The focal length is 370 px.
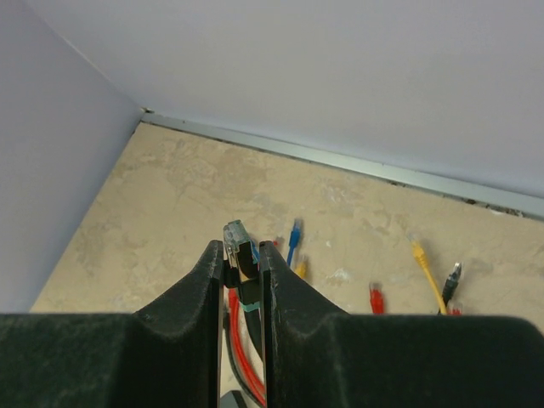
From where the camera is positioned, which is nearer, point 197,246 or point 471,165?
point 471,165

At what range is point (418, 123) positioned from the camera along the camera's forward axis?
42.3cm

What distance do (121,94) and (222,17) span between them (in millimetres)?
491

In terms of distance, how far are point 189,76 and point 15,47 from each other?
1.071ft

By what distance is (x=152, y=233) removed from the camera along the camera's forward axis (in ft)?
2.166

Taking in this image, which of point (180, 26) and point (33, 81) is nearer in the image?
point (180, 26)

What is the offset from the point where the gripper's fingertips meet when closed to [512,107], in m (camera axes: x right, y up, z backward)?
(0.224, 0.113, -0.192)

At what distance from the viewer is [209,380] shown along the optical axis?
0.215 ft

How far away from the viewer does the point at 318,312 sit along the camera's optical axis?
7.9cm

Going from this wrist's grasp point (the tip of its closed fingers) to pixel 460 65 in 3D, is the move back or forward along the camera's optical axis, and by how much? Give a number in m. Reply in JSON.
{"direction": "forward", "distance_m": 0.176}

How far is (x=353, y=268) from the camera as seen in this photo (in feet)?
1.613

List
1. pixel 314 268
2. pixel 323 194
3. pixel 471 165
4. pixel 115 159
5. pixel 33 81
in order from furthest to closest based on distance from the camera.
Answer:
pixel 115 159, pixel 33 81, pixel 323 194, pixel 314 268, pixel 471 165

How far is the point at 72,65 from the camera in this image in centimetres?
70.6

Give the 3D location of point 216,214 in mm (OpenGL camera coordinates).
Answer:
(-95, -18, -618)

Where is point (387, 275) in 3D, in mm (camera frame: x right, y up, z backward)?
(143, -90, -471)

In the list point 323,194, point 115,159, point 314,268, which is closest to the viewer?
point 314,268

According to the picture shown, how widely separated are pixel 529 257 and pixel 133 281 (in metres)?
0.575

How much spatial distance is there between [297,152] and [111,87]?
1.524 feet

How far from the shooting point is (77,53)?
70.8cm

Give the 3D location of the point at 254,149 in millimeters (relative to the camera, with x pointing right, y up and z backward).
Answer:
(-32, 95, -644)

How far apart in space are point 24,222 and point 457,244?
759mm

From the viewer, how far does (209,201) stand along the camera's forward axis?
25.02 inches

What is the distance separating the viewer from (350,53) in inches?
14.57

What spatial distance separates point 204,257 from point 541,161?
39.9 centimetres

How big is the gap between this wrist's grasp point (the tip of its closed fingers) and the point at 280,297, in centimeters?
6.1

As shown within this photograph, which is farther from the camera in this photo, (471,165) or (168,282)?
(168,282)

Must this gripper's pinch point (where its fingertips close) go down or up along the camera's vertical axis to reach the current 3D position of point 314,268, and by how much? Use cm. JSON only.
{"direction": "down", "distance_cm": 6.0}
